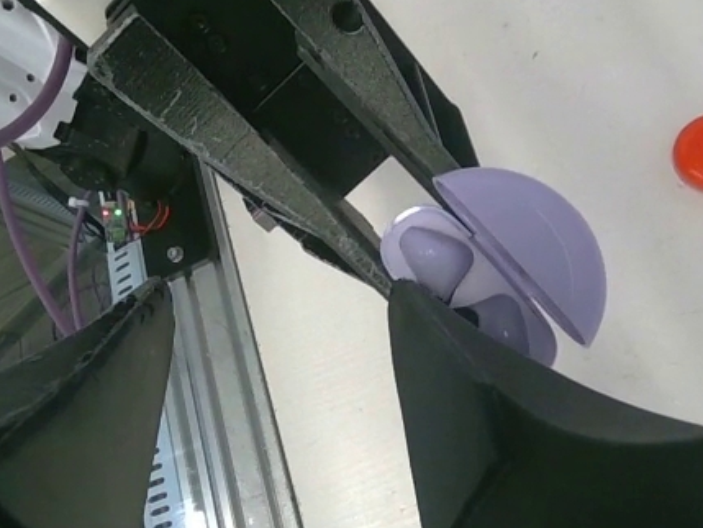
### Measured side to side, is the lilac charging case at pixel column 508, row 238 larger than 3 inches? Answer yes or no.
no

